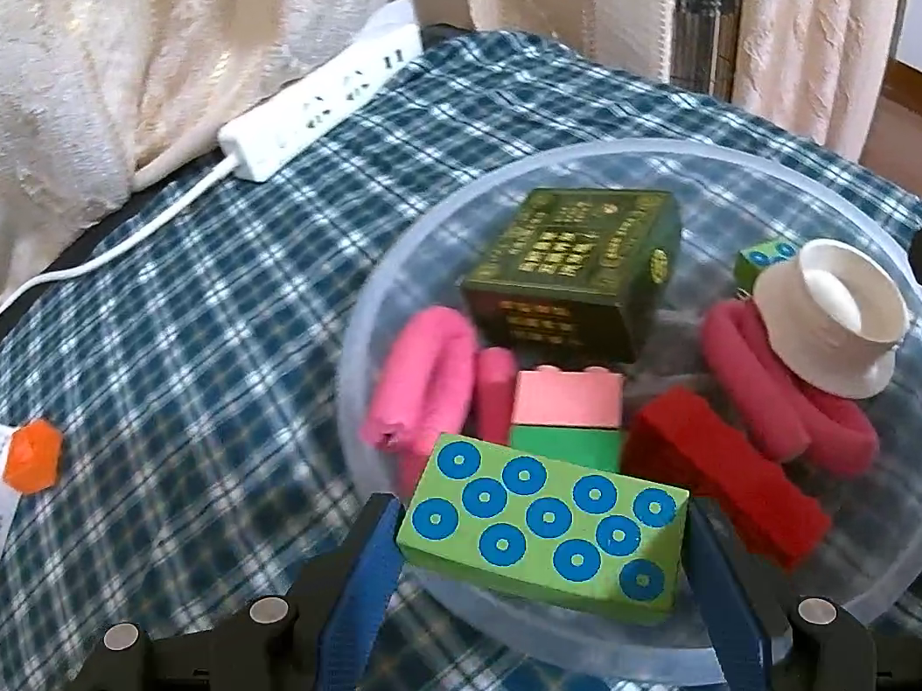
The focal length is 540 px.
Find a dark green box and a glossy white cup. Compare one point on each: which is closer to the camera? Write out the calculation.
Dark green box: pixel (575, 273), depth ~ 18.1 cm
Glossy white cup: pixel (833, 317), depth ~ 15.9 cm
Compare the depths: 15.9 < 18.1
Answer: glossy white cup
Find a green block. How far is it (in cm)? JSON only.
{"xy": [546, 540], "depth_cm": 10.9}
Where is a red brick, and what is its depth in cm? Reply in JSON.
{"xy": [723, 474], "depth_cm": 14.1}
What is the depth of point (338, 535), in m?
0.17
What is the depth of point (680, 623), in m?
0.15
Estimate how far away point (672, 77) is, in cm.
55.4
